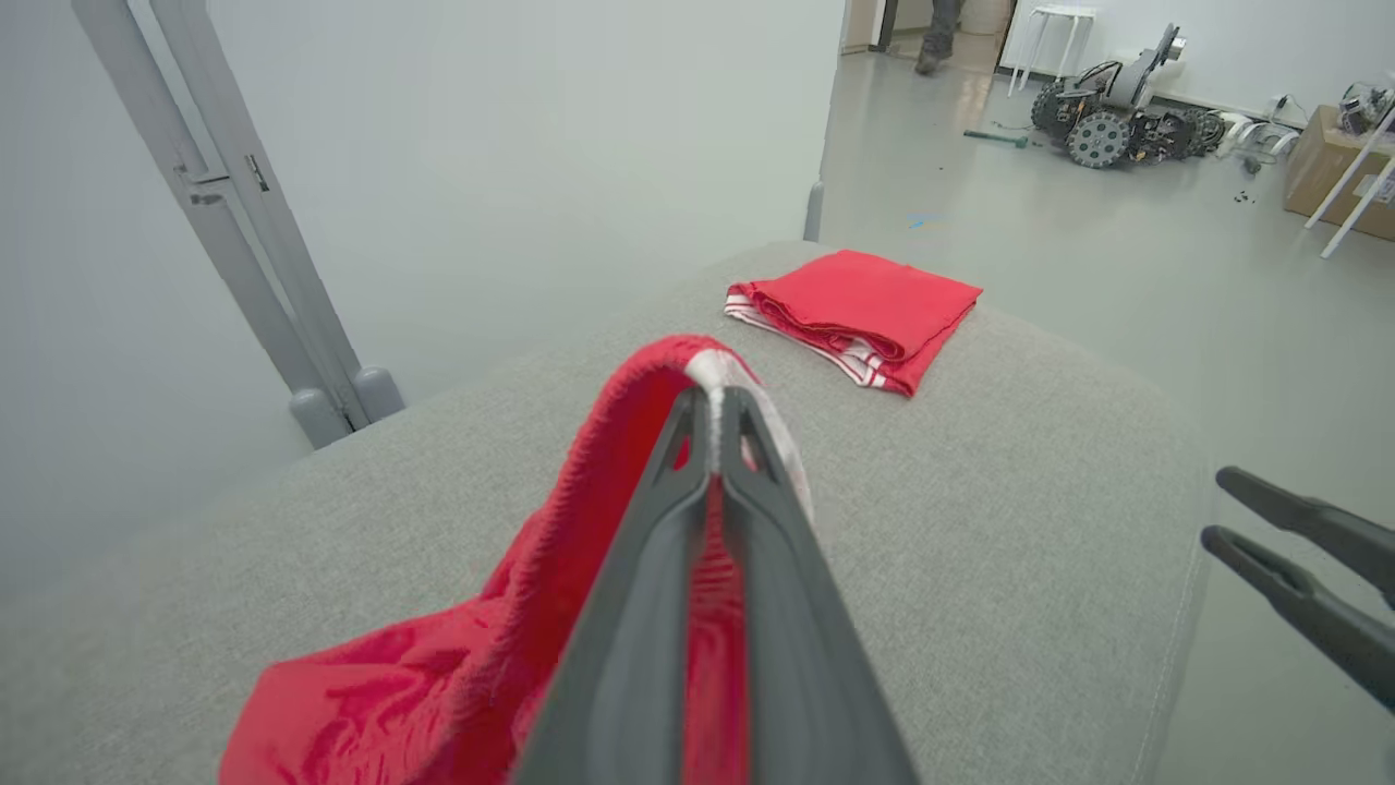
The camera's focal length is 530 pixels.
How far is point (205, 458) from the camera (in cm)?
57.3
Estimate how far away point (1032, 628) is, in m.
0.294
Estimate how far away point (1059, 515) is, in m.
0.352
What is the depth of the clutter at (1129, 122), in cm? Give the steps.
True size ~ 43.6 cm
Endpoints: (1100, 64), (1149, 163)
Size in the image = sqrt((1149 - 1100)**2 + (163 - 64)**2) = 110 px
Distance from the camera = focal length * true size / size in the image = 530 * 43.6 / 110 = 210.1 cm
